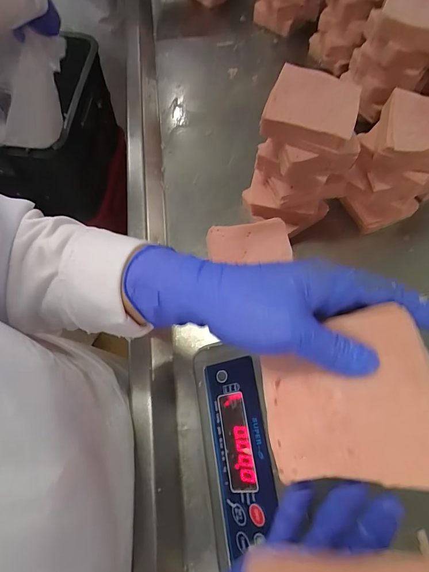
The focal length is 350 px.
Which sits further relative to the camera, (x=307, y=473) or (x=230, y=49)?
(x=230, y=49)

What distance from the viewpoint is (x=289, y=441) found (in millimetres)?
202

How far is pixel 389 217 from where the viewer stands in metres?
0.48

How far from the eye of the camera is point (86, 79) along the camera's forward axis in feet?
2.62

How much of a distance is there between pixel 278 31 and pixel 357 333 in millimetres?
779

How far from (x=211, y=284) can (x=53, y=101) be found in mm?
585

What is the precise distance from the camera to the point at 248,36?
74.4 centimetres

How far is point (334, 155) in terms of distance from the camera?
38.1 cm

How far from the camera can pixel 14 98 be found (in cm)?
59.8

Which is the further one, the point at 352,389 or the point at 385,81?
the point at 385,81

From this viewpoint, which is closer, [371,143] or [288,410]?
[288,410]

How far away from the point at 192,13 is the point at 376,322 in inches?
35.99

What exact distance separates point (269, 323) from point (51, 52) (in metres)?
0.53

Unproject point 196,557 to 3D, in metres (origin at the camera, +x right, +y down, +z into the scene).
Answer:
(-0.019, 0.281, 0.358)

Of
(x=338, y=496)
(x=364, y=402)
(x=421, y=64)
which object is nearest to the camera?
(x=364, y=402)

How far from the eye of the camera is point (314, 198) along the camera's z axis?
0.45m

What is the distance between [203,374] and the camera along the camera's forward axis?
1.235ft

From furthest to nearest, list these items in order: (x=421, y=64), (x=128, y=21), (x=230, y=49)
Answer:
(x=128, y=21) → (x=230, y=49) → (x=421, y=64)

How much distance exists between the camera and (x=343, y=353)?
0.18m

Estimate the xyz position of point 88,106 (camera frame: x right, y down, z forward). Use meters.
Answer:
(-0.309, -0.440, 0.851)

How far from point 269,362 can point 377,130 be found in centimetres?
36.4

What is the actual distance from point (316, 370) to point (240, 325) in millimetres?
54

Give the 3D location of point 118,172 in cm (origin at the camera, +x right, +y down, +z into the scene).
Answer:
(-29.6, -35.1, 106.9)
